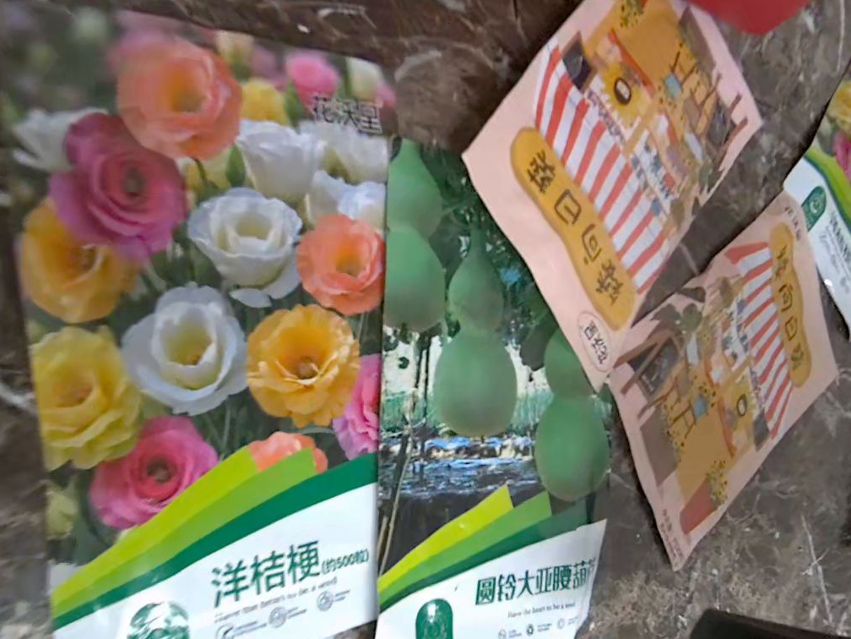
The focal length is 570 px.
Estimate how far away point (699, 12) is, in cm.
26.4
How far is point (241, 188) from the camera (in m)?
0.17
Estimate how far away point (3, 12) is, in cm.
14.0
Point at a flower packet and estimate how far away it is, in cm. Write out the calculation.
Position in the image: (203, 147)
Opposite edges: (31, 355), (380, 349)
Span in pixels = sqrt((380 - 31)^2 + (355 - 349)^2) = 349 px
Real span ≈ 10.3 cm
Distance = focal length * real span / span in pixels = 570 * 10.3 / 349 = 16.8 cm
